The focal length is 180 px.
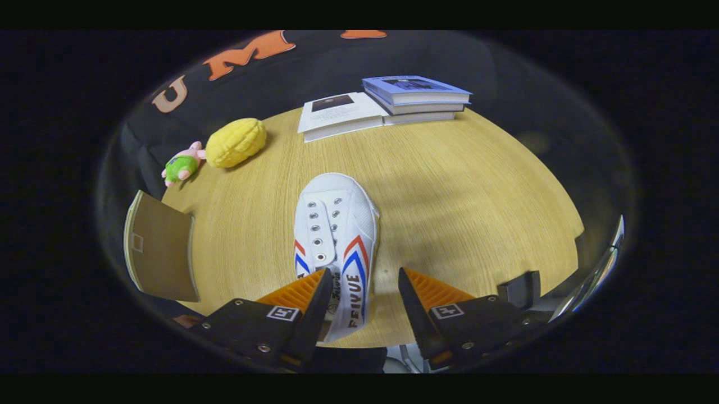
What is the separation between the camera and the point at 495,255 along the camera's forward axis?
174mm

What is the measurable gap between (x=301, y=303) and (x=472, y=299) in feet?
0.31

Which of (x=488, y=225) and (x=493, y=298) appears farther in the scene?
(x=488, y=225)

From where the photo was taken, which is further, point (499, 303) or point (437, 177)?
point (437, 177)

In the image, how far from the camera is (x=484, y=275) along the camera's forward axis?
164 mm

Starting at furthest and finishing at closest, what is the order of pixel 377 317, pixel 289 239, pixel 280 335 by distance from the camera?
pixel 289 239 > pixel 377 317 > pixel 280 335

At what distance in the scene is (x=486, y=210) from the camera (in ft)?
0.68

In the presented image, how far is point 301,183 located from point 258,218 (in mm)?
94

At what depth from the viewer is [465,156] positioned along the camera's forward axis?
26.7 cm

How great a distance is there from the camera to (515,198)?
0.21m

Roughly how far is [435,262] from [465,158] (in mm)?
205

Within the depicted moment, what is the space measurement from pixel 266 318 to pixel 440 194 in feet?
0.78

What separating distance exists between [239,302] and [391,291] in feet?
0.48

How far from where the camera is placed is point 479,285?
0.16m

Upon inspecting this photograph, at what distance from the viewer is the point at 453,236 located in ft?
0.64

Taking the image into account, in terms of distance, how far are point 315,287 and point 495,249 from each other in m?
0.20

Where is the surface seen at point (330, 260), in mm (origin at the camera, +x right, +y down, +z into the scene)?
(-29, 51, 151)

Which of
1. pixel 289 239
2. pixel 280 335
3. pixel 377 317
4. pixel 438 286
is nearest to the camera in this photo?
pixel 280 335

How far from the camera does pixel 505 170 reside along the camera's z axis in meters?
0.24

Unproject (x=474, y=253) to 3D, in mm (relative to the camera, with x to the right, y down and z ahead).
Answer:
(127, 59, 180)

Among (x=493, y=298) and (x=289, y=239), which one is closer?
(x=493, y=298)

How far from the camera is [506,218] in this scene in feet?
0.64

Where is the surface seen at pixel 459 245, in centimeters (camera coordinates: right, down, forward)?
(10.9, 4.8, 18.9)
